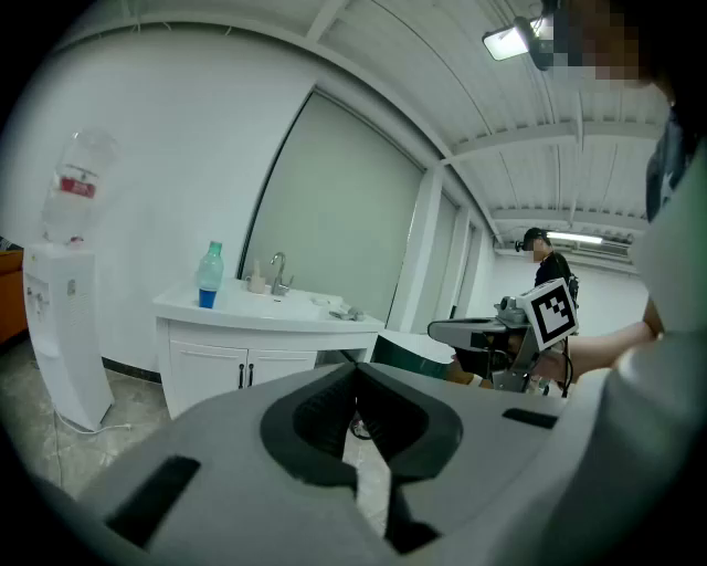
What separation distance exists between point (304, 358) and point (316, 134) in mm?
1568

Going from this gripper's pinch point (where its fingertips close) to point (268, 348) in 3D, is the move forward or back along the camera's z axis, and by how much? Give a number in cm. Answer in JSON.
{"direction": "forward", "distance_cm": 47.0}

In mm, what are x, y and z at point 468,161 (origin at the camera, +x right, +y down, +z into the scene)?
(1512, -1573, 1641)

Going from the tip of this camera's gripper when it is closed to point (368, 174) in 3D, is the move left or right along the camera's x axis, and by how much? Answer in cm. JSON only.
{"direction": "right", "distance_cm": 13.0}

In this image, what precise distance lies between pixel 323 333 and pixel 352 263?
2.784 ft

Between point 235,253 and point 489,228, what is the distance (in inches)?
166.96

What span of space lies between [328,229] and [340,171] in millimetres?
507

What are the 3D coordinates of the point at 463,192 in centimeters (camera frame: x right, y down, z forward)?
(164.4, -133.3, 205.4)

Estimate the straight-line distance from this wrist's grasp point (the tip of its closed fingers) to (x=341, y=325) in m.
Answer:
0.641

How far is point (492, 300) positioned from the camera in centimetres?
327.1

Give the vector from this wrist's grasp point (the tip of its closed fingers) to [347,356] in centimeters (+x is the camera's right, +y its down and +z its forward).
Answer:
(-4.5, 40.1, 85.0)

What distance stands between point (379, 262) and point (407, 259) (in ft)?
1.325

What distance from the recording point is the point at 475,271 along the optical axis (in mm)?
2706

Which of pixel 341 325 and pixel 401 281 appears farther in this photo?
pixel 401 281

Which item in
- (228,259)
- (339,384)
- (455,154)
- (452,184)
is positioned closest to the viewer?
(339,384)

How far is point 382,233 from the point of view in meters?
1.577

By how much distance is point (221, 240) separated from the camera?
0.791 m

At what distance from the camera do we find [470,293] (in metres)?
2.742

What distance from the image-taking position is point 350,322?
2.547 ft

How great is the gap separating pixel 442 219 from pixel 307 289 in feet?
6.847

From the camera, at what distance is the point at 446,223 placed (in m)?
2.235

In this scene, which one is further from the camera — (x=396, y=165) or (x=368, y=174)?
(x=396, y=165)

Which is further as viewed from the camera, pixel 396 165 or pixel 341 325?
pixel 396 165

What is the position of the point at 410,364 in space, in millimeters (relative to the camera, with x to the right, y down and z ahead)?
(372, 540, 992)

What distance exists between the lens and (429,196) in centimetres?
170.8

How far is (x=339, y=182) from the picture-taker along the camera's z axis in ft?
4.074

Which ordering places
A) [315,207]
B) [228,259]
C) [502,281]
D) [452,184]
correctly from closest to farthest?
[228,259] → [315,207] → [452,184] → [502,281]
